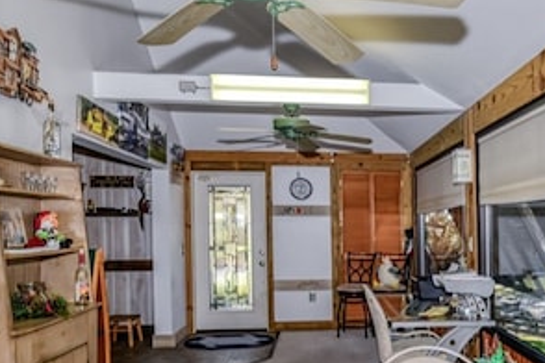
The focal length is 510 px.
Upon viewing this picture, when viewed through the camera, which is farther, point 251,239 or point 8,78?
point 251,239

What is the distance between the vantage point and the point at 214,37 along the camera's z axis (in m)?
5.34

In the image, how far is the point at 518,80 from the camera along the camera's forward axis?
3.09m

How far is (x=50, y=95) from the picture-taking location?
388cm

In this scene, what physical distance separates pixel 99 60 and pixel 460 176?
10.2ft

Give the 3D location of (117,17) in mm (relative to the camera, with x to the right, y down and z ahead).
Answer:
(-1231, -1357, 4860)

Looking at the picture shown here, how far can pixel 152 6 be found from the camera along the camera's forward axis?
516 centimetres

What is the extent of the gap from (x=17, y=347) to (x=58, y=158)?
1305 millimetres

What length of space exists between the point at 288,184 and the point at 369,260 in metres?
1.57

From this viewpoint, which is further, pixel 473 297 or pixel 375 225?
pixel 375 225

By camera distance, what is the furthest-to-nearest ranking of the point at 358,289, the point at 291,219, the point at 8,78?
the point at 291,219, the point at 358,289, the point at 8,78

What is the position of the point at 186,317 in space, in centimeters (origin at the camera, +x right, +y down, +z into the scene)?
(-109, 186, 704)

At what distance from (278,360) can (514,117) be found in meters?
3.62

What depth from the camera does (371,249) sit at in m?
7.04

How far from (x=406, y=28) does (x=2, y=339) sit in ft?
9.82

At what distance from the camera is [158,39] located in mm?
2497

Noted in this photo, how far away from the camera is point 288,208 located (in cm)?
724

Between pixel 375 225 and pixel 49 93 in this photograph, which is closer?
pixel 49 93

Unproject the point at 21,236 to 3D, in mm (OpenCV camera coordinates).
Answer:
(-1353, 333, 3204)

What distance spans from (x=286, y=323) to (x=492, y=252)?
3835 mm

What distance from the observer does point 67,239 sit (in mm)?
3453

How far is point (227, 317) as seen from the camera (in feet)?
23.6

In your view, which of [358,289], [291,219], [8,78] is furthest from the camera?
[291,219]
